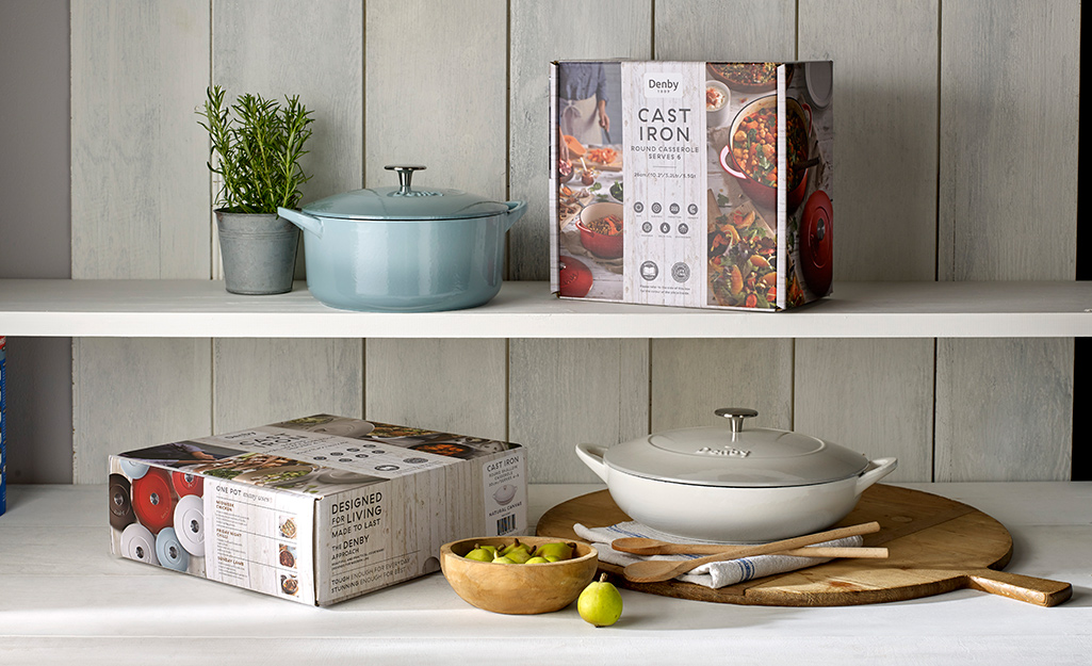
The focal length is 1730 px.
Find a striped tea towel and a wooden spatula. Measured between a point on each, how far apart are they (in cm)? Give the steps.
Striped tea towel: pixel (702, 571), depth ≈ 187.1 cm
Wooden spatula: pixel (682, 567), depth ≈ 187.3 cm
Difference across the image ≈ 2.3 cm
Depth difference = 187.3 - 187.1 = 0.2 cm
Total distance = √(difference across the image² + depth difference²) = √(2.3² + 0.2²) = 2.3 cm
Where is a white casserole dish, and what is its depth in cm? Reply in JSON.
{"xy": [734, 480], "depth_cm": 191.9}
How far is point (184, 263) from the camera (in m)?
2.30
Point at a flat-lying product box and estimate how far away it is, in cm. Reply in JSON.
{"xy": [312, 502], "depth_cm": 182.3}
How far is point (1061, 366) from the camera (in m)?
2.34
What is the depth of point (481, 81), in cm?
228.6
